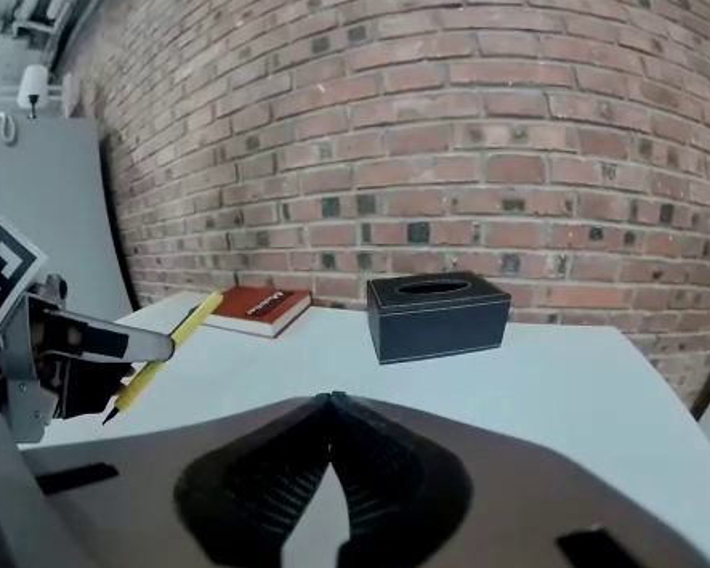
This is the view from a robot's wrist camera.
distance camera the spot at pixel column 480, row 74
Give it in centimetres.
31.4 centimetres.

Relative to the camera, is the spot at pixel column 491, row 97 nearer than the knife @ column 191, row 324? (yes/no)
No.

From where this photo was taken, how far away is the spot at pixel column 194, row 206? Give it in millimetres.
589 millimetres.

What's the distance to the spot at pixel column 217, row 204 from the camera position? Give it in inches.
22.2 inches.

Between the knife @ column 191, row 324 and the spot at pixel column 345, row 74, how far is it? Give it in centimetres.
49.7 centimetres.

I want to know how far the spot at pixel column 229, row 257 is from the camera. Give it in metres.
0.609 metres.

